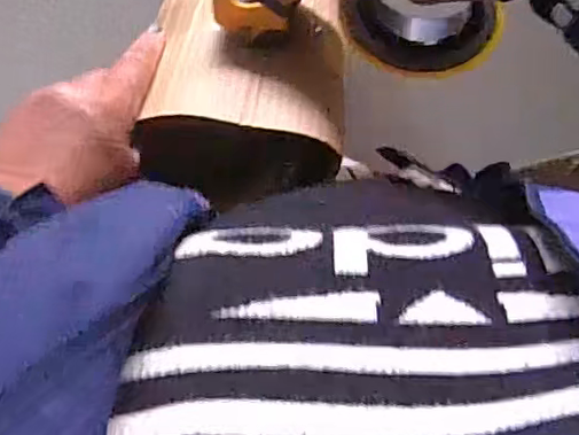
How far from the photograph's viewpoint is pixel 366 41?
0.409 meters

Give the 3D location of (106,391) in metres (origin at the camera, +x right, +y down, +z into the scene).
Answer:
(-0.044, 0.041, 0.174)

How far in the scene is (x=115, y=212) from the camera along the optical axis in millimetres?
224

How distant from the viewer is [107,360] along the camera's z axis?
175mm

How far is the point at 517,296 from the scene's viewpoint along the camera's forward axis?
0.745 feet

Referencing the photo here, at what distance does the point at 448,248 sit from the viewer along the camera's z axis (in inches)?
9.71

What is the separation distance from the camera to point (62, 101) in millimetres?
361

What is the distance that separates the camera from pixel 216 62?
40.3 centimetres

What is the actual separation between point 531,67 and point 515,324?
1.550 ft

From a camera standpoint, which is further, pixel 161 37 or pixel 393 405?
pixel 161 37

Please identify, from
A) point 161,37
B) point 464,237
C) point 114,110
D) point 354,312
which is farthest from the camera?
point 161,37

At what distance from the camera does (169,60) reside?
406mm

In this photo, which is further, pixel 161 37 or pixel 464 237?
pixel 161 37

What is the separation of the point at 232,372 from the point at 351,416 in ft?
0.114

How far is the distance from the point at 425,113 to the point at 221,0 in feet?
1.168

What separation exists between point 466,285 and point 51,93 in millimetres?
248

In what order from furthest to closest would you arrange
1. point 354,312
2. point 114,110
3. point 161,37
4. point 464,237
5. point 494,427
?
point 161,37 > point 114,110 > point 464,237 > point 354,312 > point 494,427

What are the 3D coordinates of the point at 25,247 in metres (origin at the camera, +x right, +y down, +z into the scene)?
(-0.070, 0.007, 0.185)

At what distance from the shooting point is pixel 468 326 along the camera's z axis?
0.714 ft

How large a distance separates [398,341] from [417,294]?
2.1 cm

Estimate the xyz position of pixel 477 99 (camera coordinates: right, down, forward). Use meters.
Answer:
(0.187, -0.119, 0.663)

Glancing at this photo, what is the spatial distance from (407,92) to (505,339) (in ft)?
1.654
